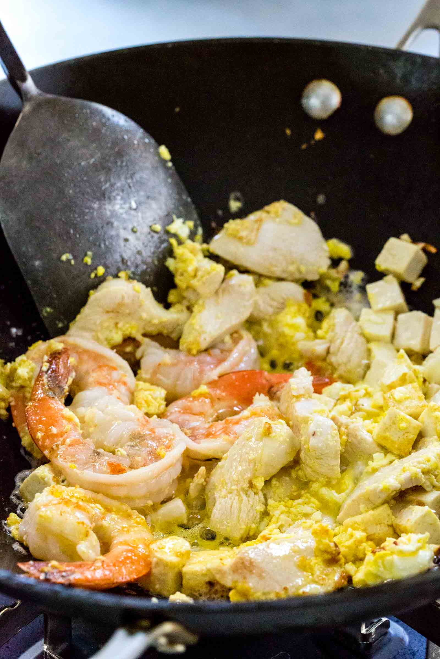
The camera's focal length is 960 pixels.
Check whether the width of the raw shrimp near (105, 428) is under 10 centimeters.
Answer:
Yes.
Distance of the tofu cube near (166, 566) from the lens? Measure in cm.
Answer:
34.1 centimeters, roughly.
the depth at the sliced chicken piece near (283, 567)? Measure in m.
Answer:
0.329 meters.
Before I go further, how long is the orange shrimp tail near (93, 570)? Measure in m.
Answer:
Probably 0.043 meters.
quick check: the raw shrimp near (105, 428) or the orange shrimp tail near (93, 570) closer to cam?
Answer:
The orange shrimp tail is closest.
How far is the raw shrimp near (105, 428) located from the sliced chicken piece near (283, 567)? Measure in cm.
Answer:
My estimate is 10.3 centimeters.
